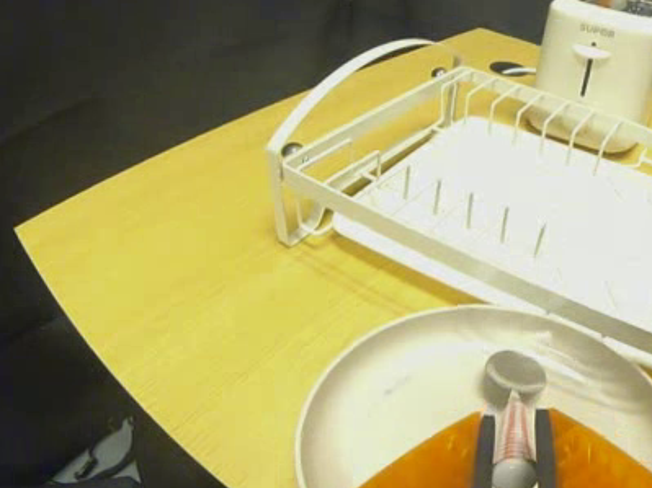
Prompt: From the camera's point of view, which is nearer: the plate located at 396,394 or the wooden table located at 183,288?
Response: The plate.

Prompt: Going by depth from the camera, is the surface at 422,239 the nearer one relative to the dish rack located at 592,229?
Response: Yes.

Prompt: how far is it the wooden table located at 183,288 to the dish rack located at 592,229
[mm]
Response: Approx. 311 millimeters.

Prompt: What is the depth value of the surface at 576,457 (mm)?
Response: Approx. 109 millimeters.

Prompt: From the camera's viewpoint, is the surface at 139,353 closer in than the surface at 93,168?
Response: Yes.

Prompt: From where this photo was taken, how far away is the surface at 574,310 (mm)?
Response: Approx. 253 millimeters.

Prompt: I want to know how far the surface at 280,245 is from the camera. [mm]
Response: Approx. 396 millimeters.

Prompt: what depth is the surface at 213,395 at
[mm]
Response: Approx. 290 millimeters.

